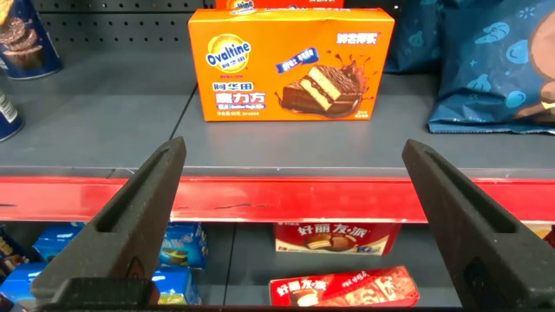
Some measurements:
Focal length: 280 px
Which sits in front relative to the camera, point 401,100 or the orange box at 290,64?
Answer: the orange box at 290,64
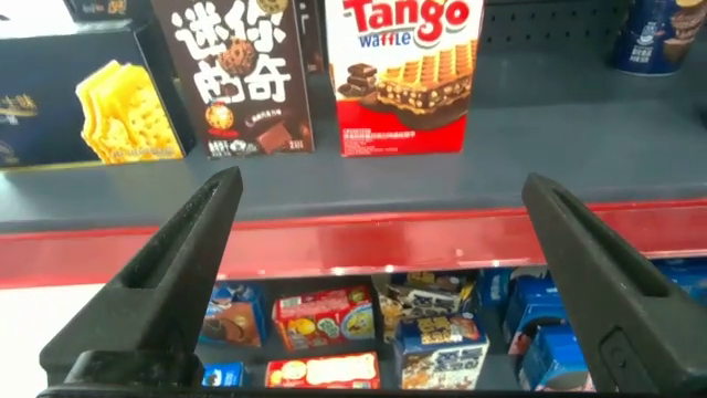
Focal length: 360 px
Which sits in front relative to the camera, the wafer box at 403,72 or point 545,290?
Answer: the wafer box at 403,72
